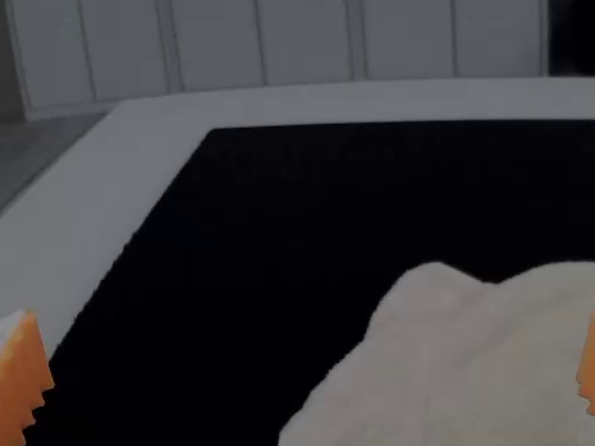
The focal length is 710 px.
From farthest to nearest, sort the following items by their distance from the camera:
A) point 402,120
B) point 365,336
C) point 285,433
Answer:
1. point 402,120
2. point 365,336
3. point 285,433

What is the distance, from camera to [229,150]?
0.84 metres

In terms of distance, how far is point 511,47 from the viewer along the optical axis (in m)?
3.37

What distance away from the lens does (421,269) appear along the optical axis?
19.93 inches

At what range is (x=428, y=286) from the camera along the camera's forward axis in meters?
0.49

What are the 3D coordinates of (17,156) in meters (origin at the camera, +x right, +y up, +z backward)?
(-1.460, 0.341, -3.385)

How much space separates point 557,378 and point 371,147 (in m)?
0.45

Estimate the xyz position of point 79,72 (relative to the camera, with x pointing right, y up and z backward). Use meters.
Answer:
(-1.253, 0.860, -3.791)

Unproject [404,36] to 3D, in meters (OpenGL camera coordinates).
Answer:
(0.539, 0.944, -3.437)

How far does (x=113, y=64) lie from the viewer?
3.74 m

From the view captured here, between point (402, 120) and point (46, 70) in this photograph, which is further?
point (46, 70)

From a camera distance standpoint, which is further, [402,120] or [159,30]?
[159,30]

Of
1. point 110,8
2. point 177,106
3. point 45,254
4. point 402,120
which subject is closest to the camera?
point 45,254

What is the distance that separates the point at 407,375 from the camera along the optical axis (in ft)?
1.31

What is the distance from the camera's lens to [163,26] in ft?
11.77

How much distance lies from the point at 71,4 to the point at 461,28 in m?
2.12

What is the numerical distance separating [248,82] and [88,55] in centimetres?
94.7

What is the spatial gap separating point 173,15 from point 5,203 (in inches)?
55.01

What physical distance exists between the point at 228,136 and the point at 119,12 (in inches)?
118.76

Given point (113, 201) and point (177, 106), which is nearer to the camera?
point (113, 201)

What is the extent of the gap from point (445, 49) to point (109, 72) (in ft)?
6.05

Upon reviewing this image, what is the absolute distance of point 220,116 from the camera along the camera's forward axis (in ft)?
3.27

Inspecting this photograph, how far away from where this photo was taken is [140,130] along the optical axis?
0.98 metres
